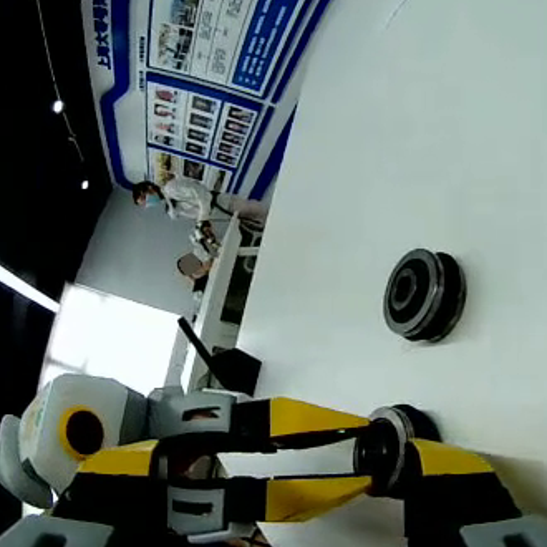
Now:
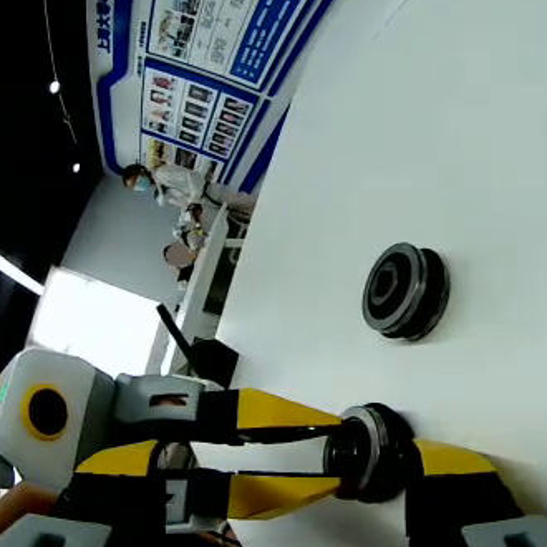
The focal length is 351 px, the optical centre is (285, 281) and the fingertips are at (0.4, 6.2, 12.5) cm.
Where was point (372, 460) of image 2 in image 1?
[400, 459]
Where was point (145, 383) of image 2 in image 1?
[176, 399]
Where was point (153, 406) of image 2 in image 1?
[186, 421]
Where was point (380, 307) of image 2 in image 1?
[401, 311]
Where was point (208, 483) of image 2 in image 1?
[243, 490]
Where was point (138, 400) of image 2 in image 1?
[170, 416]
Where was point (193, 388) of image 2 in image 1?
[224, 401]
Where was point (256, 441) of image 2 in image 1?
[288, 447]
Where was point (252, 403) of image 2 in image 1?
[283, 411]
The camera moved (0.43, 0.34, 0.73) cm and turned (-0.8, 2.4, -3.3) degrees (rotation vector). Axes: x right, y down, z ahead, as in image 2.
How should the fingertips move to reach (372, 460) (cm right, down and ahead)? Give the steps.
Match in image 1: (400, 459)
Lens distortion: too large to triangulate
Estimated depth ≈ 11.6 cm
Right of the camera ≈ 3.2 cm
Down from the camera ≈ 6.7 cm
From the fingertips = (right, down, depth) − fingertips = (3.2, 6.7, 11.6) − (0.4, 6.2, 12.5) = (2.8, 0.5, -0.9) cm
Is that point where the fingertips would close? maybe
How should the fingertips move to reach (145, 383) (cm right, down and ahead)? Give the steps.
Match in image 1: (176, 399)
Lens distortion: too large to triangulate
Estimated depth ≈ 17.4 cm
Right of the camera ≈ -7.6 cm
Down from the camera ≈ 5.5 cm
From the fingertips = (right, down, depth) − fingertips = (-7.6, 5.5, 17.4) − (0.4, 6.2, 12.5) = (-8.0, -0.7, 4.9) cm
Is that point where the fingertips would close? no
